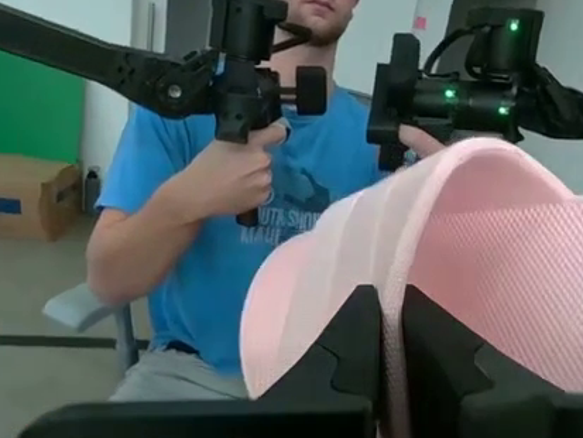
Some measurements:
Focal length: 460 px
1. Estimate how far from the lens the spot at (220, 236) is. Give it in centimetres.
60.6 cm or so.
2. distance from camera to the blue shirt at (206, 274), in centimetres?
Close to 62.6 cm.
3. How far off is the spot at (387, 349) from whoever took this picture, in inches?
The camera is 3.5 in from the spot at (387, 349).
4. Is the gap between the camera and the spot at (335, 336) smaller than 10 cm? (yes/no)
Yes
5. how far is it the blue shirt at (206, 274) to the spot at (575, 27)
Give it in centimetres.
That's roughly 314.9 cm.
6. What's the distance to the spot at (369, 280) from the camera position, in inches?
I'd say 4.1 in.
